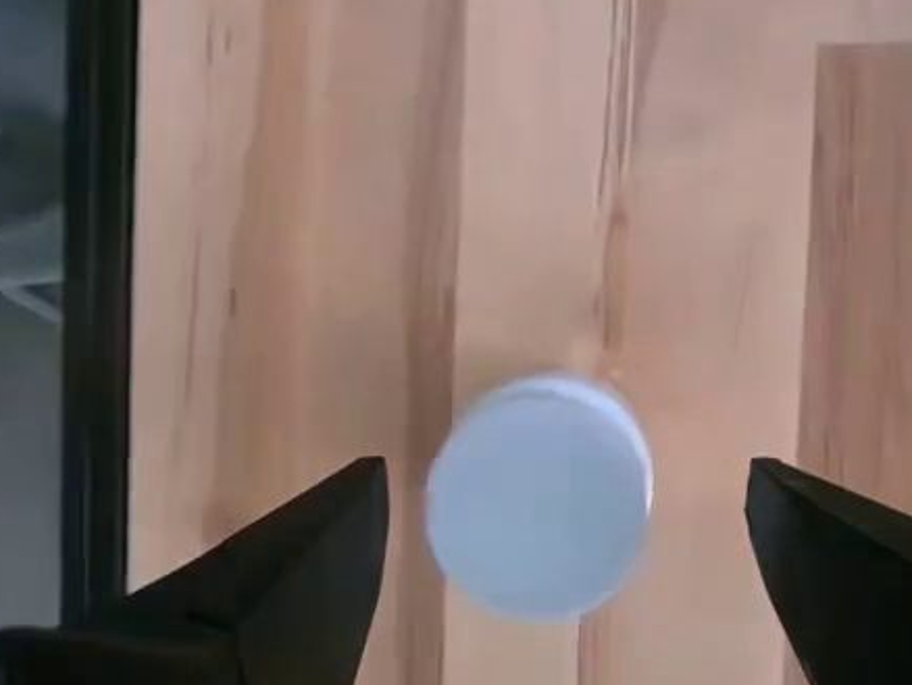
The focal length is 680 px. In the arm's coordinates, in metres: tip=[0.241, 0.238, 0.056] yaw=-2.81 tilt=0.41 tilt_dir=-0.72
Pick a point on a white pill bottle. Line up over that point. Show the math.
White pill bottle: at (540, 492)
Where the gripper would land: (579, 479)
Offset right in the image: about -0.006 m
Offset up in the image: about -0.002 m
Image right, in the arm's axes = (cos(yaw), sin(yaw)) = (cos(-2.81), sin(-2.81)) = (-0.946, -0.326)
Image up, in the arm's axes = (-sin(yaw), cos(yaw)) = (0.326, -0.946)
Move = offset right * image right + offset up * image up = -0.006 * (-0.946, -0.326) + (-0.002) * (0.326, -0.946) = (0.005, 0.004) m
Goal = tip + move = (0.241, 0.238) + (0.005, 0.004) = (0.246, 0.242) m
Distance to move = sqrt(0.005^2 + 0.004^2) = 0.006 m
Lined up before the move (within 0.02 m)? 0.006 < 0.02, so yes
